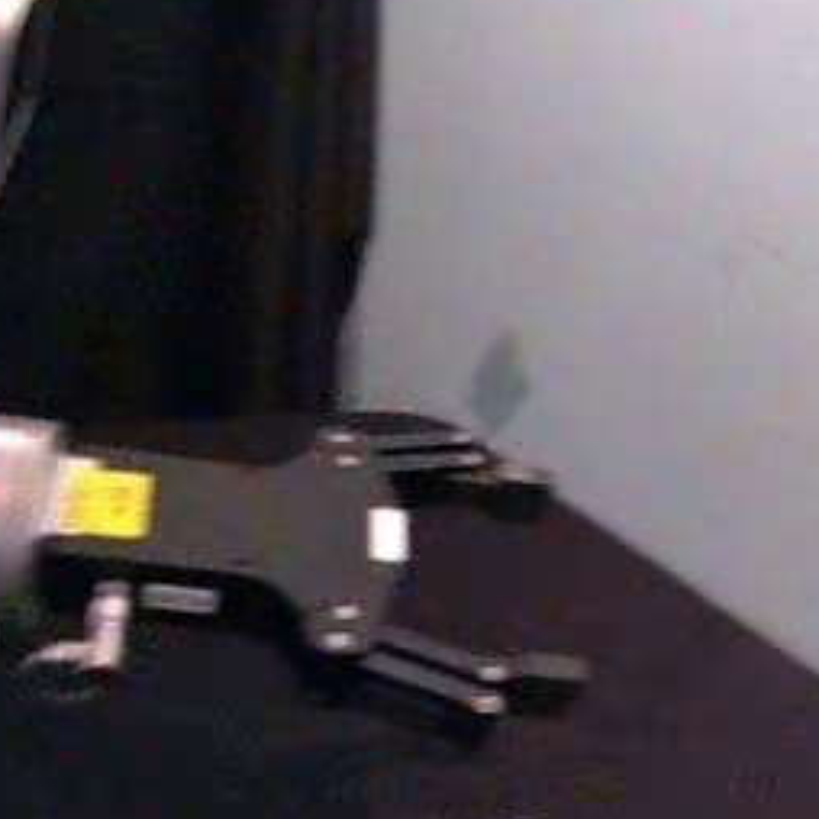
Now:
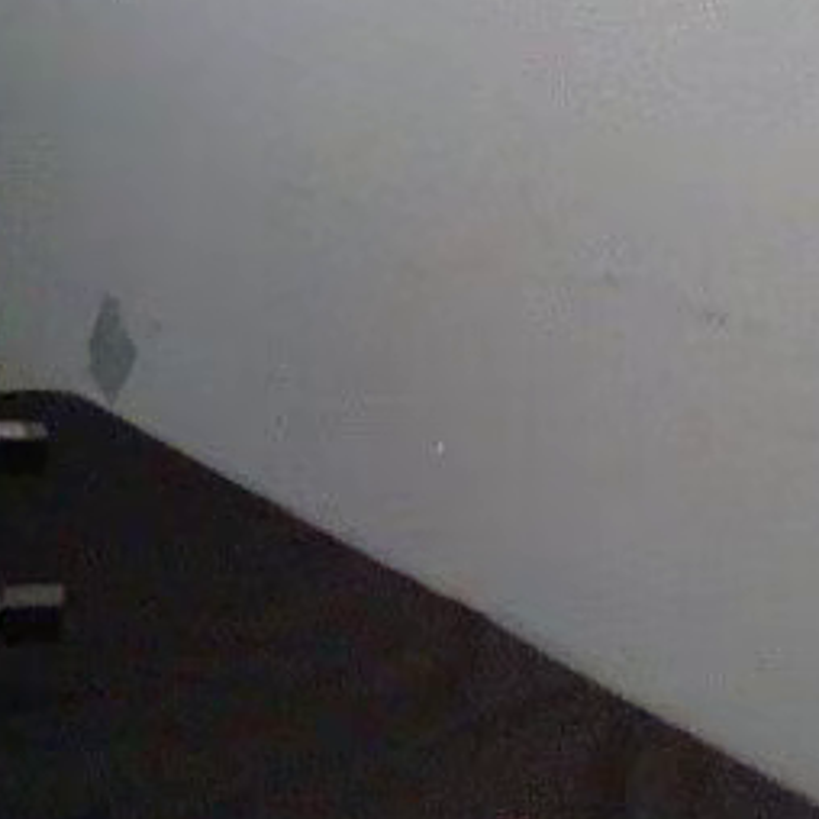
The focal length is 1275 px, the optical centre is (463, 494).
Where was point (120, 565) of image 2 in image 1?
[517, 618]
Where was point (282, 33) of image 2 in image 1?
[775, 78]
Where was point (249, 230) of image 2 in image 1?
[692, 282]
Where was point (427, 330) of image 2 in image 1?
out of view
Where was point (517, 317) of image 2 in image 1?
out of view
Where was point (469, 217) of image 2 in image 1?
out of view
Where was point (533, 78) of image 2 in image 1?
out of view
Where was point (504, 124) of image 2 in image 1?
out of view
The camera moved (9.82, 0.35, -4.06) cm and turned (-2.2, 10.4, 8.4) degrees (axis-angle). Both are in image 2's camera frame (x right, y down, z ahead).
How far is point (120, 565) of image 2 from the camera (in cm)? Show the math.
In image 1: (517, 618)
Lens distortion: small
Without the rotation = (517, 618) rotated by (2.2, -10.4, -8.4) degrees = (300, 577)
Disparity in x = 300 - 120 = 180 px
Pixels from centre = 300 - 463 = -163 px
Depth = (focal length × move right - pixels from centre × move ahead) / disparity = (1275 × 9.82 - (-163) × (-4.06)) / 180 = (12520.5 - 661.78) / 180 = 11858.72 / 180 = 65.9 cm
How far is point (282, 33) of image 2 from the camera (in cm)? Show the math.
In image 1: (775, 78)
Lens distortion: small
Without the rotation = (775, 78) rotated by (2.2, -10.4, -8.4) degrees = (475, 9)
Disparity in x = 475 - 282 = 193 px
Pixels from centre = 475 - 463 = 12 px
Depth = (focal length × move right - pixels from centre × move ahead) / disparity = (1275 × 9.82 - 12 × (-4.06)) / 193 = (12520.5 - (-48.72)) / 193 = 12569.22 / 193 = 65.1 cm
